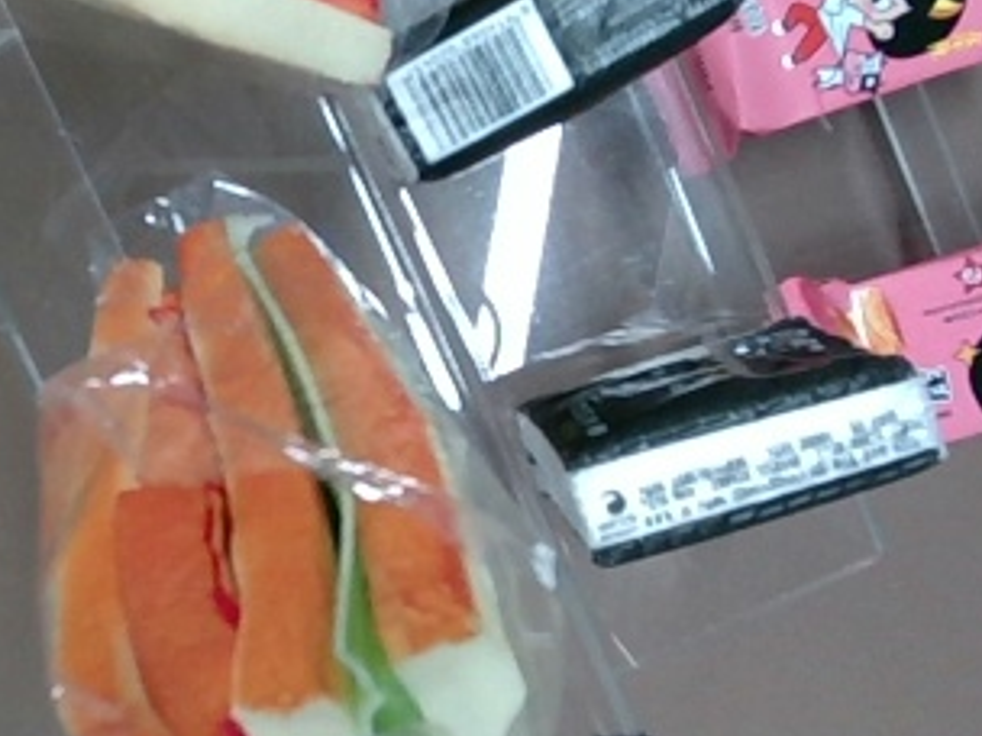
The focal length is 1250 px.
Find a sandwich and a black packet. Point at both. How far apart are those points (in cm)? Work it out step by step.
Sandwich: pixel (285, 660), depth ≈ 13.6 cm
Black packet: pixel (702, 443), depth ≈ 24.9 cm
Gap across the image ≈ 8.2 cm
Depth gap = 24.9 - 13.6 = 11.3 cm
Distance = sqrt(gap across the image^2 + depth gap^2) = sqrt(8.2^2 + 11.3^2) = 14.0 cm
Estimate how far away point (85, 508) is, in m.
0.161
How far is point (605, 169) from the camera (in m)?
0.381
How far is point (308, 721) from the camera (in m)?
0.135
